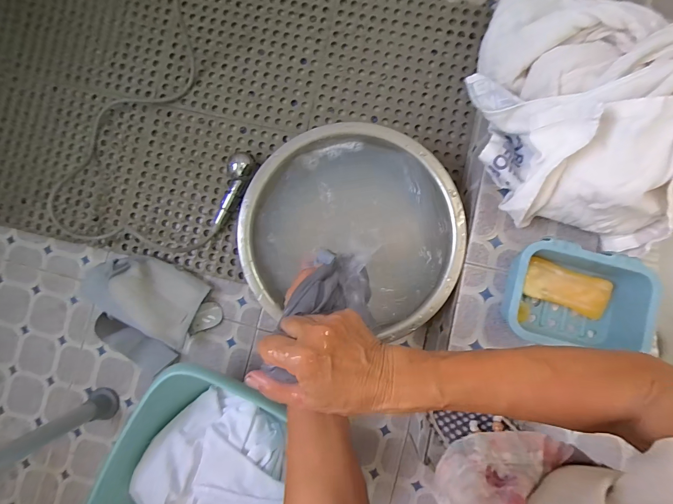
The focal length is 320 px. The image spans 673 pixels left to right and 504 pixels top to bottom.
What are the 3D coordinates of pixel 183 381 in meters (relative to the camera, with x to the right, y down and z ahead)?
(-0.245, 0.209, 0.516)

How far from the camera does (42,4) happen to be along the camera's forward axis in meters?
0.642

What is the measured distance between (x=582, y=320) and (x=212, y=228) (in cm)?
60.0

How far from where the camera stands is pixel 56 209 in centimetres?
59.9

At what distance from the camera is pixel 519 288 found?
1.335ft

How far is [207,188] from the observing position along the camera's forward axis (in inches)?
23.21

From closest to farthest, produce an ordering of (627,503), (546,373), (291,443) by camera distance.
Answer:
(627,503) → (546,373) → (291,443)

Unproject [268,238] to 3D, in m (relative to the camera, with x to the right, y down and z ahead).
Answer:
(-0.105, -0.021, 0.500)

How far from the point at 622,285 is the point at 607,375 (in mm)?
260

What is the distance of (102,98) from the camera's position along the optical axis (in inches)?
24.29

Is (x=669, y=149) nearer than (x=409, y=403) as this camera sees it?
No

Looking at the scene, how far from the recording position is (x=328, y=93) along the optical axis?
0.588 meters

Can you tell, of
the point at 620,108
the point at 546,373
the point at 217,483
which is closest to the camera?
the point at 546,373

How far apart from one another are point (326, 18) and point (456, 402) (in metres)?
0.655

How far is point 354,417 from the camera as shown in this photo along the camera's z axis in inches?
21.74

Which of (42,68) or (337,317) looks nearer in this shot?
(337,317)

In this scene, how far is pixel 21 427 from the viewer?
632 mm

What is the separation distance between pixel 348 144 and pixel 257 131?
7.70 inches

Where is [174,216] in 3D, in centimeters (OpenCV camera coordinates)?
(-29.7, -6.5, 59.2)

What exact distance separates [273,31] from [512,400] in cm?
68.2

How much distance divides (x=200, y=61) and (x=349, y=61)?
27.8 cm

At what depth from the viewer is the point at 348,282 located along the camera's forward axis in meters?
0.384

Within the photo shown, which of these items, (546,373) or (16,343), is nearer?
(546,373)
